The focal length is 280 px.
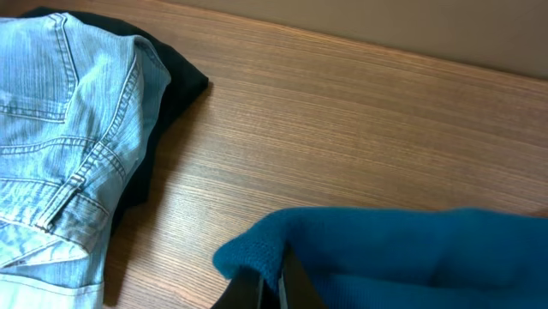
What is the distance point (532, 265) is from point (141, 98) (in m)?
0.40

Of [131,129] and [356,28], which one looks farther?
[356,28]

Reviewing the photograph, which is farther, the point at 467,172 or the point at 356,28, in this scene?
the point at 356,28

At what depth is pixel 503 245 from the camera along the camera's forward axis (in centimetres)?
25.5

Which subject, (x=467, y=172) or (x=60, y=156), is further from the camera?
(x=467, y=172)

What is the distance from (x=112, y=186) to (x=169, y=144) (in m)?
0.10

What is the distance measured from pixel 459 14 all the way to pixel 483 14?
2.2 cm

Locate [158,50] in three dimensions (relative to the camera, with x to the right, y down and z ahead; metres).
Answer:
(-0.143, -0.130, 0.343)

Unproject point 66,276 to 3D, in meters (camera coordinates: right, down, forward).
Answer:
(-0.202, 0.118, 0.267)

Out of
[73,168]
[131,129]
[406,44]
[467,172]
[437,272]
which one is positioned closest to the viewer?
[437,272]

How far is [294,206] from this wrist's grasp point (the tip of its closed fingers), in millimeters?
222

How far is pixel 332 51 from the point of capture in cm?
38.6

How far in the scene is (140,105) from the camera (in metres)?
0.28

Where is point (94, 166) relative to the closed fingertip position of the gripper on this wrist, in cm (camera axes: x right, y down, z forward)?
(-16.7, -2.3, 16.3)

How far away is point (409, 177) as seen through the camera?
1.048ft

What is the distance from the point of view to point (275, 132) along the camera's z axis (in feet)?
1.14

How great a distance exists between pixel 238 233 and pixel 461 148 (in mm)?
280

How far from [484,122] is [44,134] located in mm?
495

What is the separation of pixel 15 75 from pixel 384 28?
412mm

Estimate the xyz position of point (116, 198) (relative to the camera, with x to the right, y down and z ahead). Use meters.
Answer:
(-0.159, 0.044, 0.279)

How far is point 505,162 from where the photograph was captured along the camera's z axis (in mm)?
319

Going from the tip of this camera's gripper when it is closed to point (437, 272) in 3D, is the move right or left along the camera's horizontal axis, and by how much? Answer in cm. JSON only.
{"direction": "right", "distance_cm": 13.7}

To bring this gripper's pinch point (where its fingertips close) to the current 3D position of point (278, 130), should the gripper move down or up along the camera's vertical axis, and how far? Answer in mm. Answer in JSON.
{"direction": "up", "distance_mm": 65}

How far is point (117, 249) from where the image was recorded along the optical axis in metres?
0.31

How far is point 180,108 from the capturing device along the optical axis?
1.169ft

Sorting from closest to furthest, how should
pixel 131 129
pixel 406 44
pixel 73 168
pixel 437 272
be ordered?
pixel 437 272, pixel 73 168, pixel 131 129, pixel 406 44

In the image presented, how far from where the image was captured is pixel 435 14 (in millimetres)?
316
